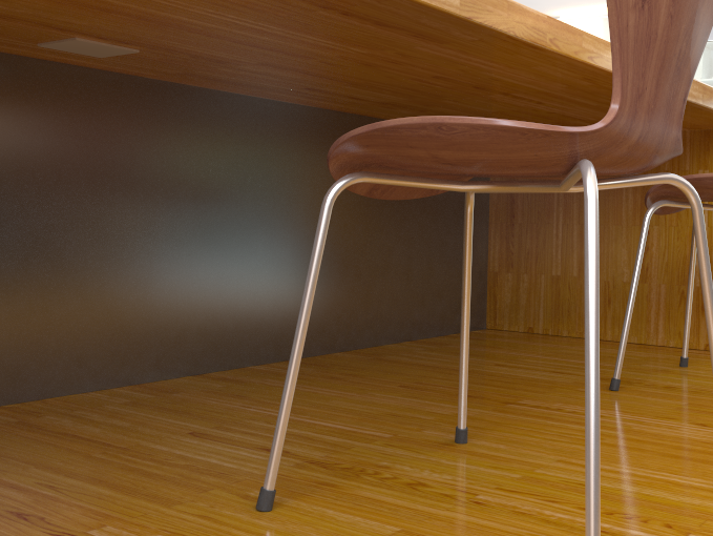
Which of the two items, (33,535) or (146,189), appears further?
(146,189)

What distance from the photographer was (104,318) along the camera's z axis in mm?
1622

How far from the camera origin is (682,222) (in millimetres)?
2393

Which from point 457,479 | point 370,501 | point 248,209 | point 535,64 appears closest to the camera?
point 370,501

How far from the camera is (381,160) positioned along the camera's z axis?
0.98m

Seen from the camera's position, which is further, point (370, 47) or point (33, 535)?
point (370, 47)

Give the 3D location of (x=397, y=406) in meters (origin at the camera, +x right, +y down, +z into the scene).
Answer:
(0.07, 0.23, 1.56)

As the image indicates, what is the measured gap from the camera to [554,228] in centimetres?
260

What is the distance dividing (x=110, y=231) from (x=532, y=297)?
139 centimetres

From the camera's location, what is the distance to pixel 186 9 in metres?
1.12

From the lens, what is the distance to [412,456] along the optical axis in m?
1.22

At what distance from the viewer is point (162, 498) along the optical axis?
1011 mm

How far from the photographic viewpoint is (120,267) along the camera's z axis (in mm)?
1643

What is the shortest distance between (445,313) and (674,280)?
0.60m

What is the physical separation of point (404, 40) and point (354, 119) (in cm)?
89

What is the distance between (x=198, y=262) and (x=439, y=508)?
3.02 ft

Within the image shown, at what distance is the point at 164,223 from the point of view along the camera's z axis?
172 centimetres

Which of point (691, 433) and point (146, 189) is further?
point (146, 189)

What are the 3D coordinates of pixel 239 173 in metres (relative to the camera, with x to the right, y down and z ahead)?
(-0.24, -0.19, 1.88)

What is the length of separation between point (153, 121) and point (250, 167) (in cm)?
27

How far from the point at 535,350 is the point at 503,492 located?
4.11ft

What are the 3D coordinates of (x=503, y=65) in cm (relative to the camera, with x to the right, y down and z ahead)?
(23, -32, 148)

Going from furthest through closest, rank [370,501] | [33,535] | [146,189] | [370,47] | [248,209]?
[248,209], [146,189], [370,47], [370,501], [33,535]
